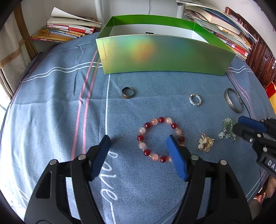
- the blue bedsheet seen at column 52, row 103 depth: 14.5cm
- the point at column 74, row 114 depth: 14.1cm
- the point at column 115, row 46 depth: 13.2cm
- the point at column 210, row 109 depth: 14.6cm
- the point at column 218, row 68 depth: 17.3cm
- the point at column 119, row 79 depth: 17.6cm
